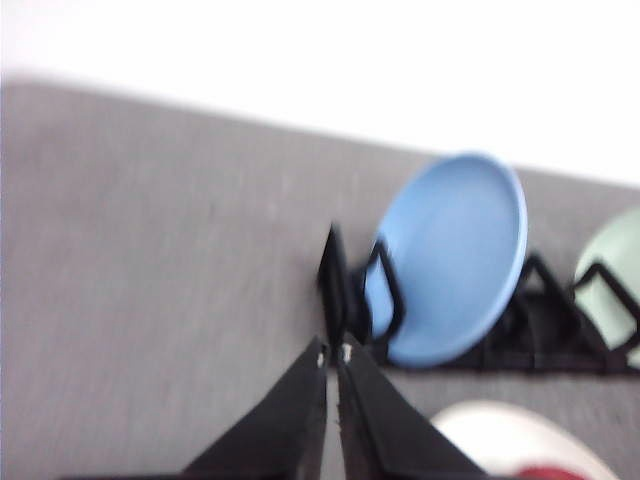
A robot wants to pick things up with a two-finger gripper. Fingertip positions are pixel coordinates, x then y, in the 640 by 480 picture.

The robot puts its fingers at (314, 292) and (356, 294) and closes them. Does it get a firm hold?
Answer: Yes

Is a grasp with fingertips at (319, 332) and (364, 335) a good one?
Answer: No

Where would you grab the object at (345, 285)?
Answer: [[305, 289], [362, 287]]

